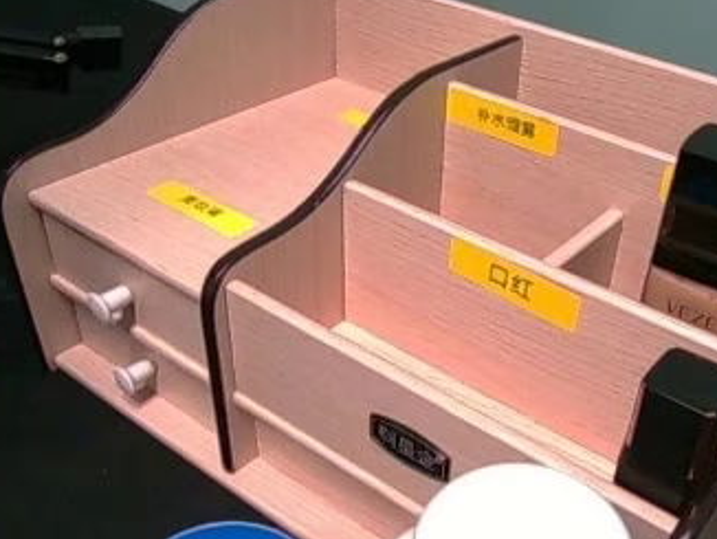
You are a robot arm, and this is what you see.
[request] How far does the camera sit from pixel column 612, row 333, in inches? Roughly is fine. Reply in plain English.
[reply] The z-distance from the camera to pixel column 612, row 333 is 10 in.
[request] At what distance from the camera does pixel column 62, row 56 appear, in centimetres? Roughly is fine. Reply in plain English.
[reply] The camera sees pixel column 62, row 56 at a depth of 38 cm.
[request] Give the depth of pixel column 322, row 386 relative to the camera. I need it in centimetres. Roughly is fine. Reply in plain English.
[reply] Pixel column 322, row 386 lies at roughly 27 cm from the camera.
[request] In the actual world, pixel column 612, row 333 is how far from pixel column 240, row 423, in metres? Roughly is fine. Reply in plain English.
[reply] The distance of pixel column 612, row 333 from pixel column 240, row 423 is about 0.14 m.
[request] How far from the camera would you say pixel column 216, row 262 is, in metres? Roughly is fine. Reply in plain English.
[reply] The range from the camera to pixel column 216, row 262 is 0.29 m.
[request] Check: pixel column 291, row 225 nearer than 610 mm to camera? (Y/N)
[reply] Y
